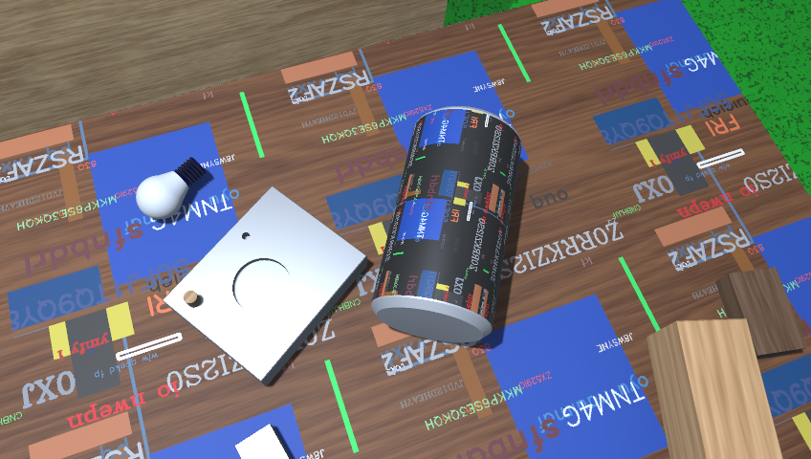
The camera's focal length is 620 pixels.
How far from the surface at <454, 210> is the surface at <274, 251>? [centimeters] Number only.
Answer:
11
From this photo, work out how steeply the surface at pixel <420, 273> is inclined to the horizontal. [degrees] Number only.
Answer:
19
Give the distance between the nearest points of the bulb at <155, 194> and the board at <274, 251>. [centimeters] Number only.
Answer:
4
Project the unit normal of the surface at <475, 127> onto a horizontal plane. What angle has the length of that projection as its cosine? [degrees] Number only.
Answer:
87
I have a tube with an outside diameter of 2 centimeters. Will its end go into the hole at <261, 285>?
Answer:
Yep
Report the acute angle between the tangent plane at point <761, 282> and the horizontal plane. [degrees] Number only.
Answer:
0
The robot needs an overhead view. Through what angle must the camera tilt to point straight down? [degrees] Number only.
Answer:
23
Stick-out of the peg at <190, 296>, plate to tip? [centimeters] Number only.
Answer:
1
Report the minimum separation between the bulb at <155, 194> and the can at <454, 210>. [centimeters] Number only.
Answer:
12
